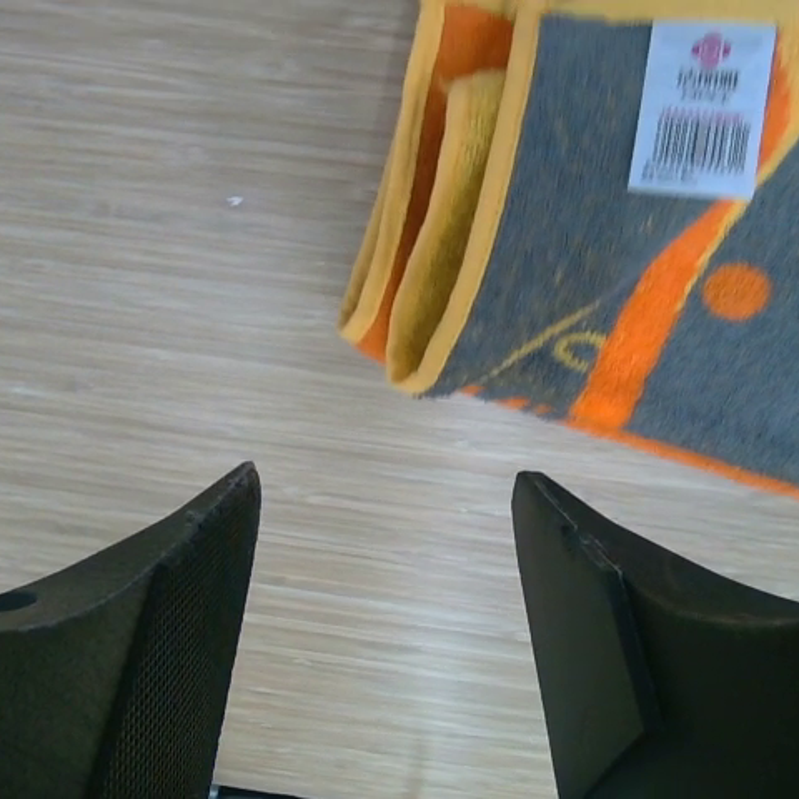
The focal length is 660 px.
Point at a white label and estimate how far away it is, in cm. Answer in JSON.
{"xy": [709, 67], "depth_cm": 17.6}
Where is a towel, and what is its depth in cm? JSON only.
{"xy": [743, 340], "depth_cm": 20.8}
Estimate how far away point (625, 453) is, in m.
0.242
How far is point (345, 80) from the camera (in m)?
0.198
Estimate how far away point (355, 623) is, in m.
0.286
